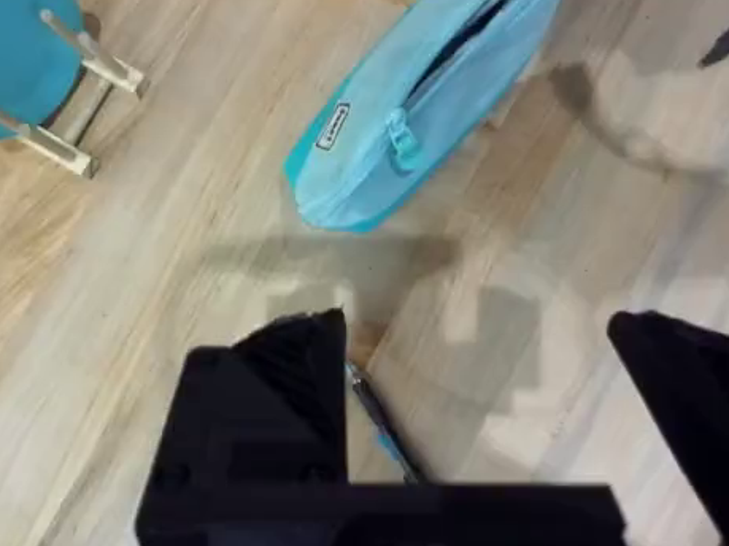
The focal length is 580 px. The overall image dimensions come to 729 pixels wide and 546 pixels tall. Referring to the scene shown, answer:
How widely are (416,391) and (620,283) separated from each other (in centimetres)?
16.3

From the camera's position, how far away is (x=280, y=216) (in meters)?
0.410

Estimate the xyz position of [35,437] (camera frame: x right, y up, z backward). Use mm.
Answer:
(-229, -115, -396)

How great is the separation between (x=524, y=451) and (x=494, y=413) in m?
0.033

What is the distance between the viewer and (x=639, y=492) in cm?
40.6

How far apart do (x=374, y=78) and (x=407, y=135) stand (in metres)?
0.054

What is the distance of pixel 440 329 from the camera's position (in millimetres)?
408

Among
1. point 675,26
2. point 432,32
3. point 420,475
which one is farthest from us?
point 675,26

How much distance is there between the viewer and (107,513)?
394 millimetres

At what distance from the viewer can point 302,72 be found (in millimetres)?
416

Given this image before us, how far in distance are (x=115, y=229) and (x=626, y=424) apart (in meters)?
0.385

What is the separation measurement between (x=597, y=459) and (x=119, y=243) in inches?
14.50

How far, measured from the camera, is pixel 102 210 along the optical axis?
1.333 ft

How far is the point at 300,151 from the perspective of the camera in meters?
0.388

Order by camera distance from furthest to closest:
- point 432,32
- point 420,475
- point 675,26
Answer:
point 675,26 → point 420,475 → point 432,32

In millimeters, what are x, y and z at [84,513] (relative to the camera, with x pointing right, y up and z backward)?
(-194, -167, -393)

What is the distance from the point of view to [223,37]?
0.416 meters

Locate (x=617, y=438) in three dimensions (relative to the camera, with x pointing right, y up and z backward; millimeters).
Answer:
(176, -116, -407)

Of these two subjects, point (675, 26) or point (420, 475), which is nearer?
point (420, 475)

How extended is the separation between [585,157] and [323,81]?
0.640ft

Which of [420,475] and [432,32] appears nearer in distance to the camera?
[432,32]

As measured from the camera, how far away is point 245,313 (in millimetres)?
405
